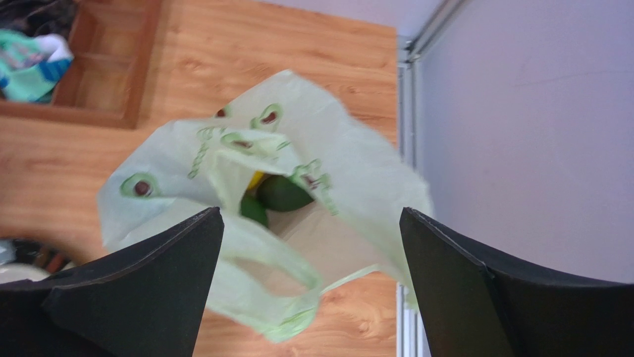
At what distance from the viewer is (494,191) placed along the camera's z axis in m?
0.41

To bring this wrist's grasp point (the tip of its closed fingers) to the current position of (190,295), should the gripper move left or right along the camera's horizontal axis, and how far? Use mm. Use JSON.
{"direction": "left", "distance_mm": 42}

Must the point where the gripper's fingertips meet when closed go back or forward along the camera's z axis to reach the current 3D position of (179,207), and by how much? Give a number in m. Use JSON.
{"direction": "forward", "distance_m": 0.240}

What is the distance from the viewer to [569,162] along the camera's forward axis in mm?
317

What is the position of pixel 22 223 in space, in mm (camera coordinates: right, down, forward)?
(-392, 62, 426)

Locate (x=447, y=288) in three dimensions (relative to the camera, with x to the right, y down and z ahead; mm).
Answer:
(42, 34, 98)

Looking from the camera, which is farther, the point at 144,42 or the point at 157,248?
the point at 144,42

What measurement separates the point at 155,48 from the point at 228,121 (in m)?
0.22

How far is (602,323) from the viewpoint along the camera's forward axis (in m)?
0.05

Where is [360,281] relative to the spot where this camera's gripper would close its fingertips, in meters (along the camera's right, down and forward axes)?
(0.074, 0.143, 0.342)

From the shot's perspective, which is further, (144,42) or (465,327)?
(144,42)

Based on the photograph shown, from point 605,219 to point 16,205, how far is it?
26.72 inches

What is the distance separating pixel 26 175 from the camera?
44.1cm

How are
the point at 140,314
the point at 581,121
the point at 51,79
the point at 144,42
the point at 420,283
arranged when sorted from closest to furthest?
1. the point at 140,314
2. the point at 420,283
3. the point at 581,121
4. the point at 51,79
5. the point at 144,42

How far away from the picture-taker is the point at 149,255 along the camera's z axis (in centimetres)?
9.0

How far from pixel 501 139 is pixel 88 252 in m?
0.57

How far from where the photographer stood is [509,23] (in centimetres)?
41.7

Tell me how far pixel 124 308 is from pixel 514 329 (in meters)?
0.09

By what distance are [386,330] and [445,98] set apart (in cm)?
39.1

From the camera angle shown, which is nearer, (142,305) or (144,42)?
(142,305)

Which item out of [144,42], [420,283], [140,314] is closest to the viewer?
[140,314]

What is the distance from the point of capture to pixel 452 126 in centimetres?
51.8

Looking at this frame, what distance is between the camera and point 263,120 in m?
0.40

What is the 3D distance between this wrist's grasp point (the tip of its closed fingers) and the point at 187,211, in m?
0.28

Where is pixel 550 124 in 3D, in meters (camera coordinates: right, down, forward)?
(0.257, -0.057, 0.343)

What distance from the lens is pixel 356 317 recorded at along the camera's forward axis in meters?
0.48
